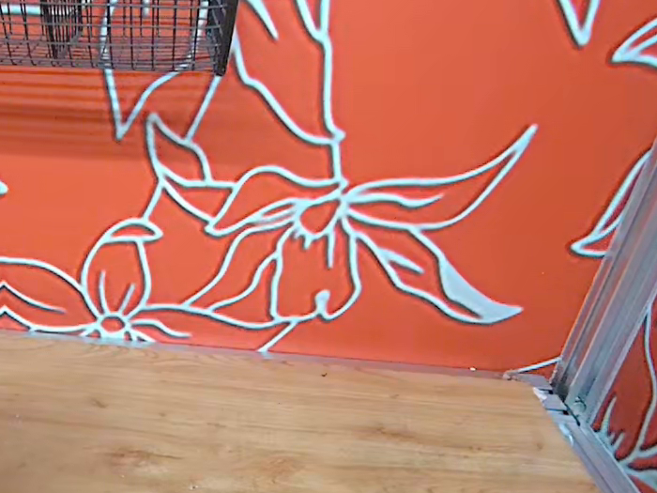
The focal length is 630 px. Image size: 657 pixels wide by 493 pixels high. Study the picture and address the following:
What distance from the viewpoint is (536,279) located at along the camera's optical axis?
68.2 centimetres

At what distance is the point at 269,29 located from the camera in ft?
1.802

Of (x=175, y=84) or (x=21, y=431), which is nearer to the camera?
(x=21, y=431)

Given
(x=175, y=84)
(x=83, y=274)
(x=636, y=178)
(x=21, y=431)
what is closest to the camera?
(x=21, y=431)

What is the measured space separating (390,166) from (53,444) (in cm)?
37.1

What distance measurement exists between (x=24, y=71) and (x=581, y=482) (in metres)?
0.553

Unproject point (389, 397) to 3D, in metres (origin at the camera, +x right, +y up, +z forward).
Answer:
(0.050, -0.130, 0.609)

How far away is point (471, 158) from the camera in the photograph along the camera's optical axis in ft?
2.049

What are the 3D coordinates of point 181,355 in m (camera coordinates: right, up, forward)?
(-0.141, -0.098, 0.600)

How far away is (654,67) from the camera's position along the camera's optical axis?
62.1 cm

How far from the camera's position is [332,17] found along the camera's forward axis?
0.556 meters

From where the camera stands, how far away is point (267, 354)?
25.78 inches

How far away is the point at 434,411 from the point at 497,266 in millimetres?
147

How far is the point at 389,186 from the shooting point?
2.039 ft

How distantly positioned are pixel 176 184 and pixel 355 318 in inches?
8.67

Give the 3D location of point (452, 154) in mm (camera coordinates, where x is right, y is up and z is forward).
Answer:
(96, 71, 619)

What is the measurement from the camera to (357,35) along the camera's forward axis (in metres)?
0.565

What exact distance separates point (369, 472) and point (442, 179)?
25.3 cm

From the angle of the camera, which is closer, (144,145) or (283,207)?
(144,145)

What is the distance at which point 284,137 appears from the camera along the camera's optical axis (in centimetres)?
58.6

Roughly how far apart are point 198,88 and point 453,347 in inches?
13.84

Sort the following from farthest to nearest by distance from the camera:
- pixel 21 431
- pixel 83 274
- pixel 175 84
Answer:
pixel 83 274 > pixel 175 84 > pixel 21 431

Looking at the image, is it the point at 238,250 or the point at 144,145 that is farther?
the point at 238,250
